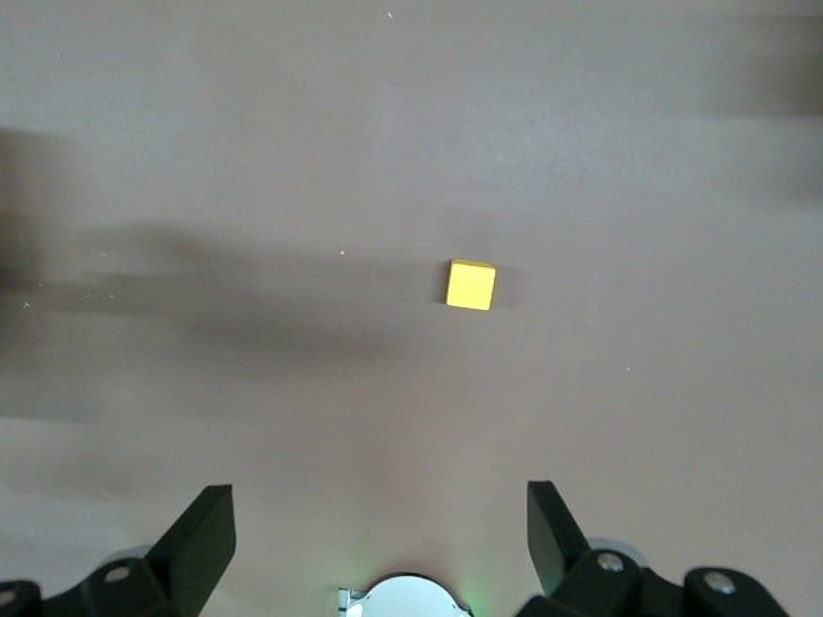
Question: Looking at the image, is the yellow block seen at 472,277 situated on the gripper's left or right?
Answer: right

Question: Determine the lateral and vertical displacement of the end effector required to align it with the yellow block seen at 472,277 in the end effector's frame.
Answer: 0.081m right, 0.051m up

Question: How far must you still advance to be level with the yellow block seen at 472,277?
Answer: 0.414m

